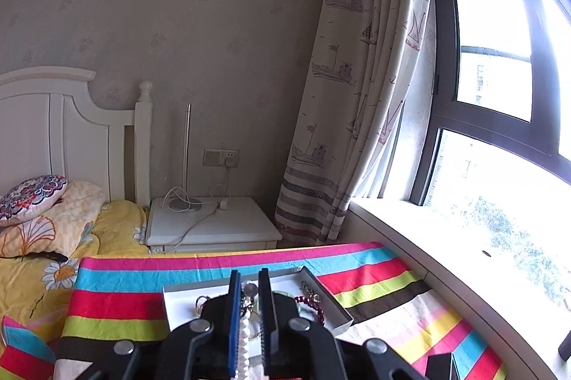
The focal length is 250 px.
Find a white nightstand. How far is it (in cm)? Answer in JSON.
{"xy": [241, 227], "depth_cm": 101.2}
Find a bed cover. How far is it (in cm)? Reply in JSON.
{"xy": [115, 301], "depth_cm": 37.7}
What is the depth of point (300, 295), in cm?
46.5
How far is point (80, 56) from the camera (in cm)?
76.4
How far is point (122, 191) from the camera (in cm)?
107.8
